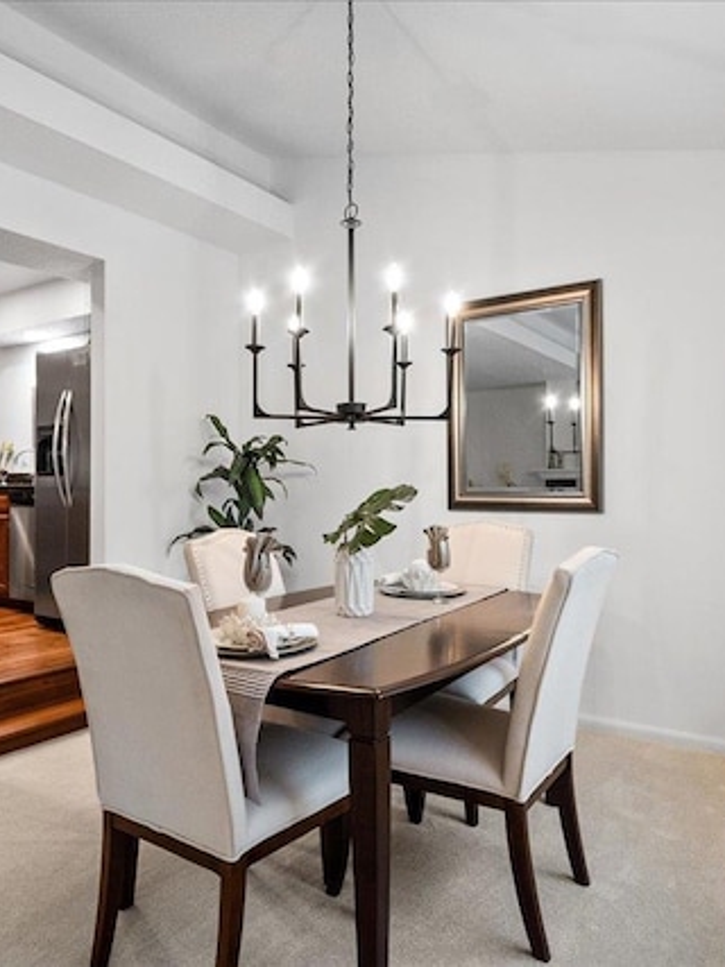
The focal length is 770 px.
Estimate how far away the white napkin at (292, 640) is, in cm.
195.8
